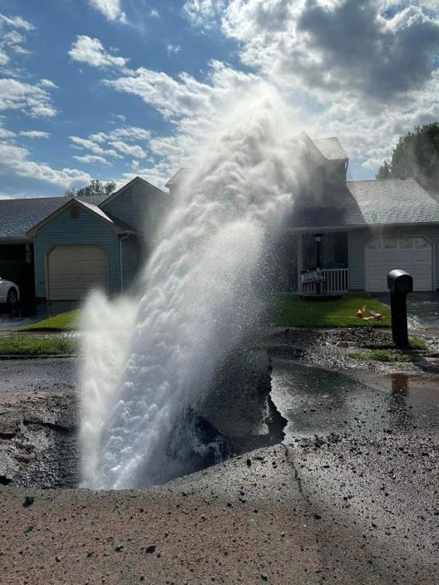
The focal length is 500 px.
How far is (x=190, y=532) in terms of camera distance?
10.9 feet

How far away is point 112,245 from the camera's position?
70.1ft

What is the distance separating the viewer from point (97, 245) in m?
21.4

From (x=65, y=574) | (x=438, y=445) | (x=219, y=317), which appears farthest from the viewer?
(x=219, y=317)

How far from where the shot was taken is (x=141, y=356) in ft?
21.3

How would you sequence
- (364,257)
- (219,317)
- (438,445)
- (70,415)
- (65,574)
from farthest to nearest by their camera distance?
(364,257) > (219,317) > (70,415) > (438,445) > (65,574)

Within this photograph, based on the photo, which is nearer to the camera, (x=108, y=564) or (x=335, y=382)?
(x=108, y=564)

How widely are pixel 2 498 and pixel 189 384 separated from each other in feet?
9.66

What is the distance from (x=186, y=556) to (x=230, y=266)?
7096 mm

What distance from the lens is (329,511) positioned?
359cm

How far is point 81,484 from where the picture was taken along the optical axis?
443 centimetres

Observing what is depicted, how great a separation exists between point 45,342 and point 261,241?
5.40m

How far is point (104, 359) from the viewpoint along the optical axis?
29.0 feet

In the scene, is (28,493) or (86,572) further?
(28,493)

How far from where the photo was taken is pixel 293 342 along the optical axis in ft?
34.6

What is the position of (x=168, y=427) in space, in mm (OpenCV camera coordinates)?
(-552, 1455, 5394)

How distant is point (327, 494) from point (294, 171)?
17554 mm

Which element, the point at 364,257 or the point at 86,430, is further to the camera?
the point at 364,257

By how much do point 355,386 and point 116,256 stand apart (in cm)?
1581

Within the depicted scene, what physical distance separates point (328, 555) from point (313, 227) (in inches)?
727

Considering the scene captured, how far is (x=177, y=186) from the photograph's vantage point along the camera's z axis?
2576 centimetres

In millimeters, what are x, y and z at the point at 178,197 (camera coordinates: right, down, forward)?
(-1985, -4593, 23848)

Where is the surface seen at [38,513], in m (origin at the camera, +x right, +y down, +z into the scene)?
(-1.32, 1.61, 3.65)
